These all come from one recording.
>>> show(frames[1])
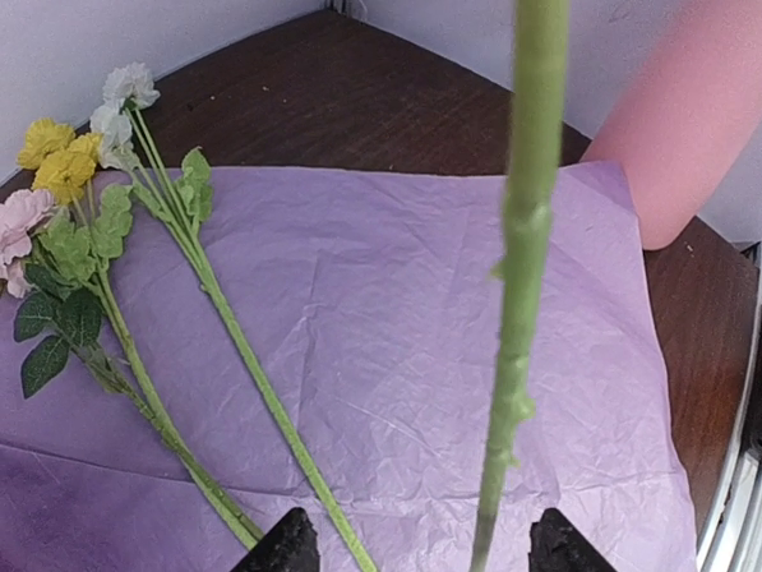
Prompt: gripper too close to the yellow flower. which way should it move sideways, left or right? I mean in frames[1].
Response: Right.

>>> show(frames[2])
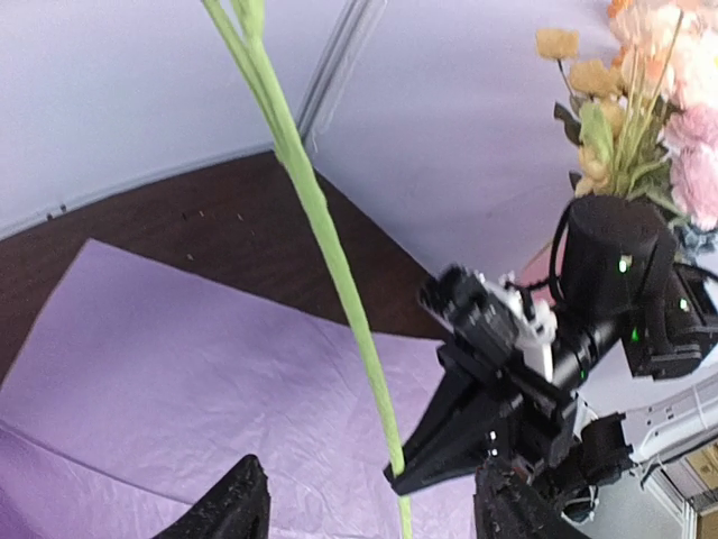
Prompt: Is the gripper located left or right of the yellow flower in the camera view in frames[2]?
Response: Left.

